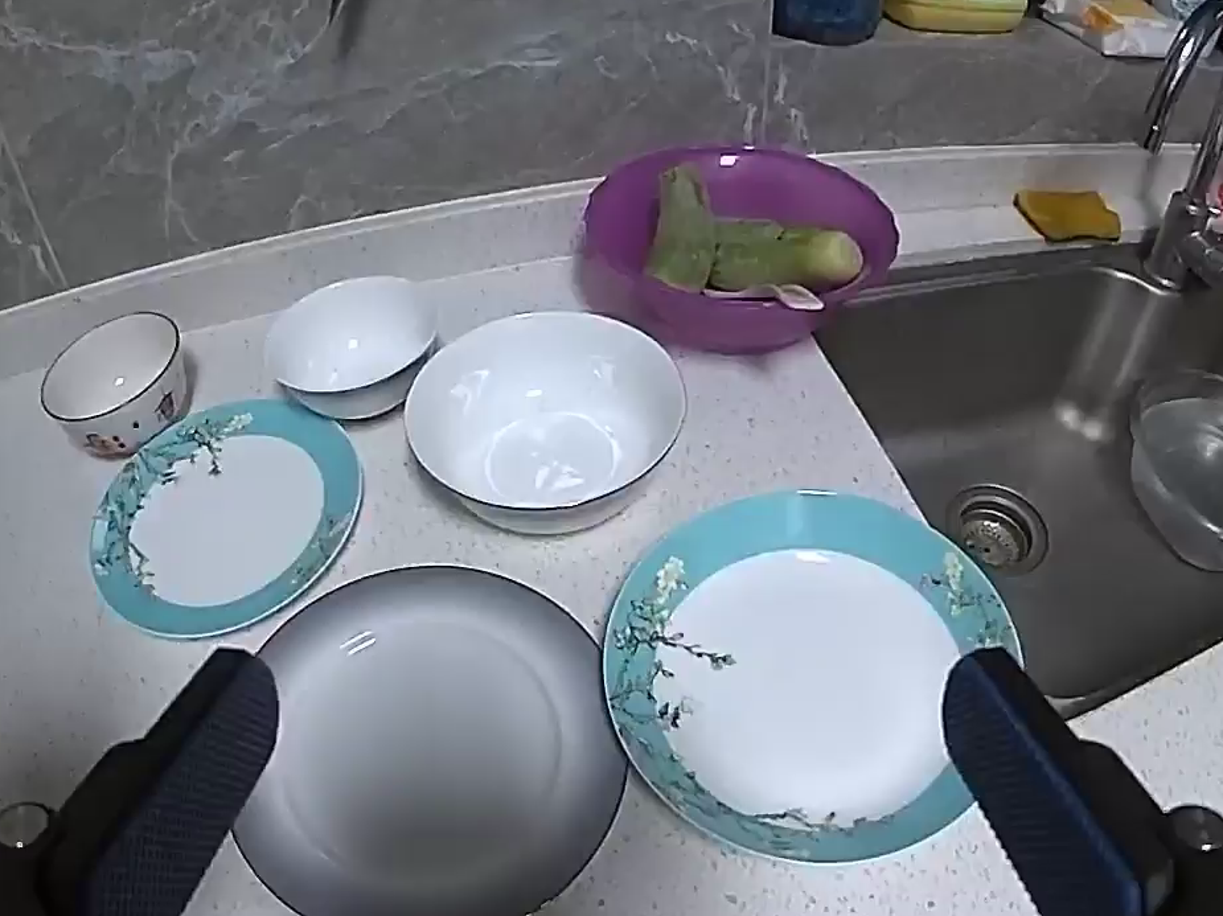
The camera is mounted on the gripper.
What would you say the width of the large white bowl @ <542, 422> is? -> 14.3 cm
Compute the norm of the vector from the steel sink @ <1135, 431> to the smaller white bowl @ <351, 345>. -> 76.3 cm
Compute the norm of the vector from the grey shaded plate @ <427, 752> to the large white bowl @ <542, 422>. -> 23.4 cm
